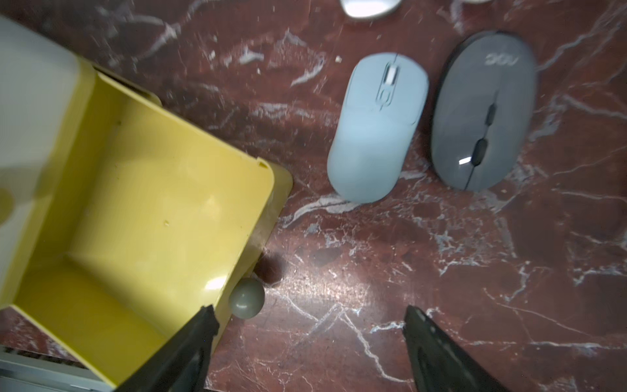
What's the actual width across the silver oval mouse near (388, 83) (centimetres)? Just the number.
5.4
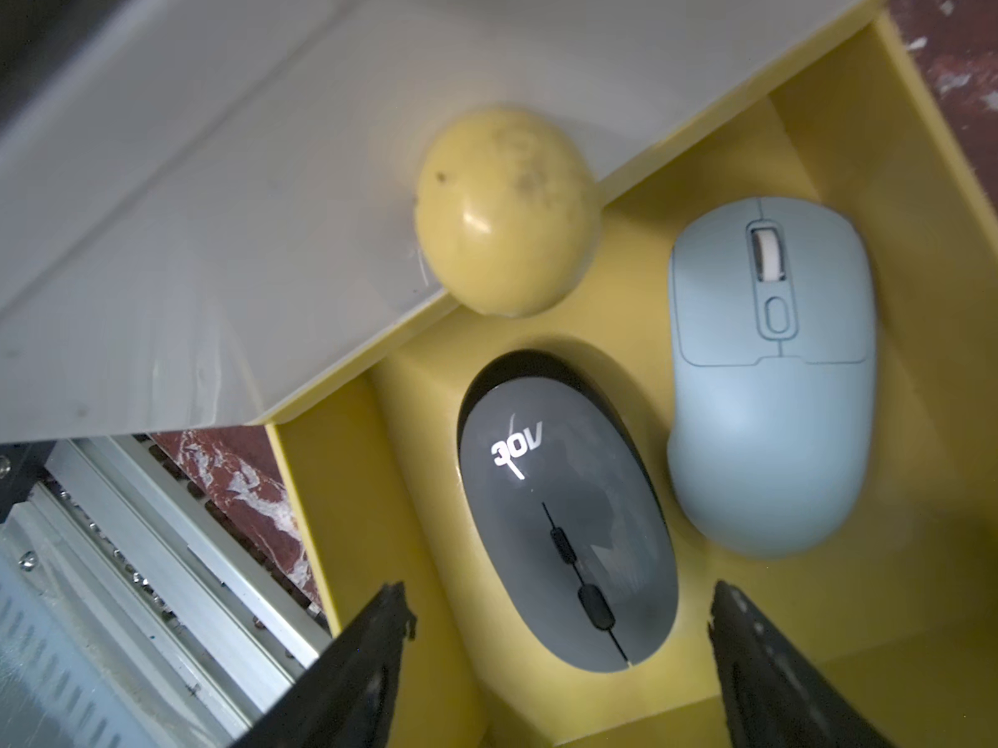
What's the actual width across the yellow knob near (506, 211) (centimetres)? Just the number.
2.5
